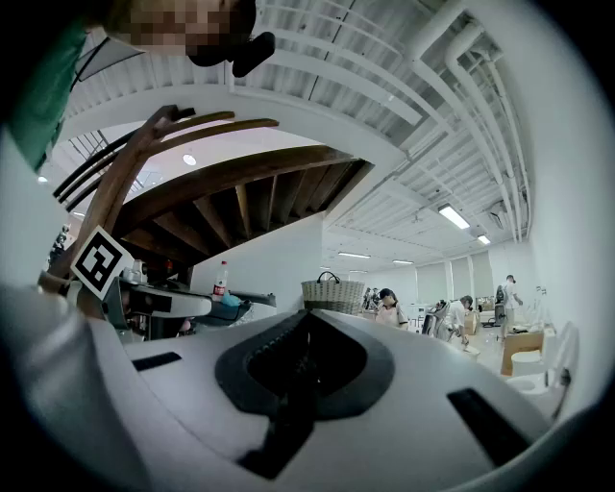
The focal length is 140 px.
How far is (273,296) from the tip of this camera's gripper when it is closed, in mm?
1651

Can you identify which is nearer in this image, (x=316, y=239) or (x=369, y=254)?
(x=316, y=239)

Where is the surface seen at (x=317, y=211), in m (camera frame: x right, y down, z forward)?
(0.122, -0.506, 2.484)

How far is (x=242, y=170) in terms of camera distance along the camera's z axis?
834 millimetres

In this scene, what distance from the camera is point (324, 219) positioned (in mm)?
2588

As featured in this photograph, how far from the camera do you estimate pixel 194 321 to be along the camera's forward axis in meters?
0.460

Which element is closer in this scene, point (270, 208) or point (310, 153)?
point (310, 153)

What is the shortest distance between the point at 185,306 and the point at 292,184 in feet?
4.421

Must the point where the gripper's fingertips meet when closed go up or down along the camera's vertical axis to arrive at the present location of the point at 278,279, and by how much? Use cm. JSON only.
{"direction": "down", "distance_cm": 49.3}

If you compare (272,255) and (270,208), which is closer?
(270,208)

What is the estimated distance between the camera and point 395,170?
1.329 m

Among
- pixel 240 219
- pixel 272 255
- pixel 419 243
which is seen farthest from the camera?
pixel 419 243

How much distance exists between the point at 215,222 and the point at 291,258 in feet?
3.976

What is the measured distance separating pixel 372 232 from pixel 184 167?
3.692 metres

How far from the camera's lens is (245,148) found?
0.885 metres

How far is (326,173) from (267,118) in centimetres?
72.3

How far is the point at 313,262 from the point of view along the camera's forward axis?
2297 mm

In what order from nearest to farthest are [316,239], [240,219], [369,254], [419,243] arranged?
1. [240,219]
2. [316,239]
3. [419,243]
4. [369,254]

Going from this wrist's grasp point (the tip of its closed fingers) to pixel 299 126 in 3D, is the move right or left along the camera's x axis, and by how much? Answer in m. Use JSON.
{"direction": "left", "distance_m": 0.083}

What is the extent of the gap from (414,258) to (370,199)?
4.326 meters

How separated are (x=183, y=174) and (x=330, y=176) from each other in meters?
1.392

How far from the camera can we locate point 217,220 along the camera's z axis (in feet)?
4.078

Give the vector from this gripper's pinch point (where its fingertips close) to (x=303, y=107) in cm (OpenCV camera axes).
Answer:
(-4.7, -102.8, 72.8)

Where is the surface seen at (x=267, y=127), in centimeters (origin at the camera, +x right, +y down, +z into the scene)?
(-35.2, -93.3, 98.8)

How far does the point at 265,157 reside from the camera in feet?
3.010

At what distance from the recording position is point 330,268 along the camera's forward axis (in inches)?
229.99

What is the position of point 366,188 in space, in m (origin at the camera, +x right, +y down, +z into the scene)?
(0.695, -0.649, 1.683)
